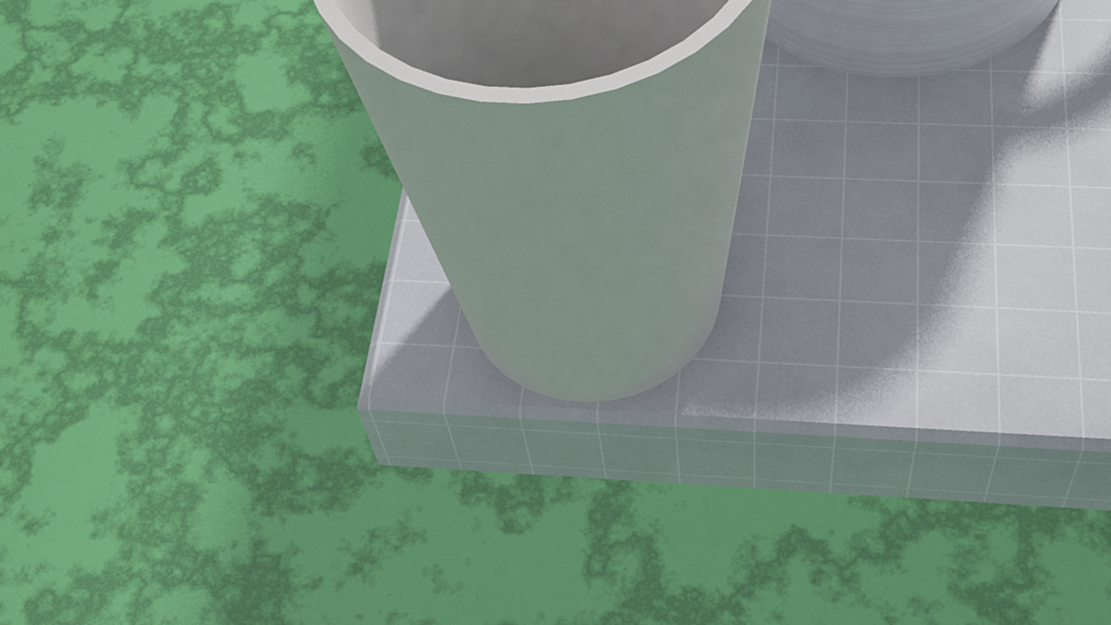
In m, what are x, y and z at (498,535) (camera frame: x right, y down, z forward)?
(-0.040, 0.157, 1.184)

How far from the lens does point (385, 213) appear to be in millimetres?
1347

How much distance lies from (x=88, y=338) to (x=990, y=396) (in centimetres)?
106.3

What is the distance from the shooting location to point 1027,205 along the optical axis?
1.223ft

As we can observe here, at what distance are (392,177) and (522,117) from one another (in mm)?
1117

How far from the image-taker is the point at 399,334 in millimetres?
370

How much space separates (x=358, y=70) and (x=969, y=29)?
0.562 feet

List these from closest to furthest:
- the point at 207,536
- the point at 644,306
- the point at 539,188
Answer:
the point at 539,188, the point at 644,306, the point at 207,536

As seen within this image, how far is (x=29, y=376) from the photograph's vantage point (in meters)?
1.296

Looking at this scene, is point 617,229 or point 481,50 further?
point 481,50

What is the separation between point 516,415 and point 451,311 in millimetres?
30

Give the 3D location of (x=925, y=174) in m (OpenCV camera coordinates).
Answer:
(0.084, -0.031, 0.380)

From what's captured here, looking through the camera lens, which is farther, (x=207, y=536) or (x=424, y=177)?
(x=207, y=536)

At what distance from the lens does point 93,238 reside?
4.470ft

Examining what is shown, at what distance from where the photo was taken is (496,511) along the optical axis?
3.917 ft

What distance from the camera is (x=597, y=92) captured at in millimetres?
255

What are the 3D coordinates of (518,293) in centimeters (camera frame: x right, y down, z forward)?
(-0.7, -0.4, 31.5)

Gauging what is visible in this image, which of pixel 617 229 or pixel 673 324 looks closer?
pixel 617 229

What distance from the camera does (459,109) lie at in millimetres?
261

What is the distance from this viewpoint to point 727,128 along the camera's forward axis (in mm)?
289

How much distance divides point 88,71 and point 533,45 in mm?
1196

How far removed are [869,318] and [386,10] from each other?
124 mm

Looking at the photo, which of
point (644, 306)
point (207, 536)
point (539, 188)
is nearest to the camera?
point (539, 188)
